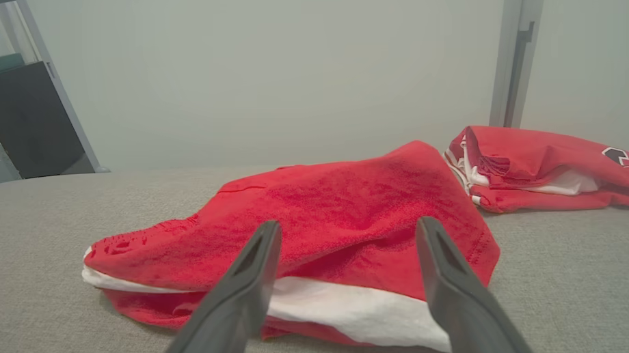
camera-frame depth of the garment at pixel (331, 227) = 19.6 cm
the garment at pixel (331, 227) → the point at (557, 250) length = 19.5 cm
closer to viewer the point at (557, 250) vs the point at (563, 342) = The point at (563, 342)
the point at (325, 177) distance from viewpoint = 20.6 cm
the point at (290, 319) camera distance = 18.6 cm
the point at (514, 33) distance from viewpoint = 61.2 cm
